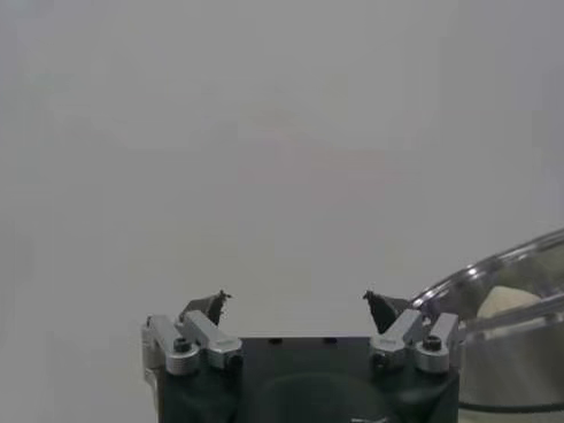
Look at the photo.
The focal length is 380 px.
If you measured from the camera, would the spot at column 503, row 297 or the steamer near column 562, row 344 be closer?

steamer near column 562, row 344

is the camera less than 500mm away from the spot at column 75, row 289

No

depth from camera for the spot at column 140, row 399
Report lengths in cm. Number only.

62.2

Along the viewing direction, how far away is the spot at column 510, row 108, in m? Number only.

0.744

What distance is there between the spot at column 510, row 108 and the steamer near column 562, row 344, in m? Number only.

0.625

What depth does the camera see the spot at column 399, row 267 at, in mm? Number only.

684

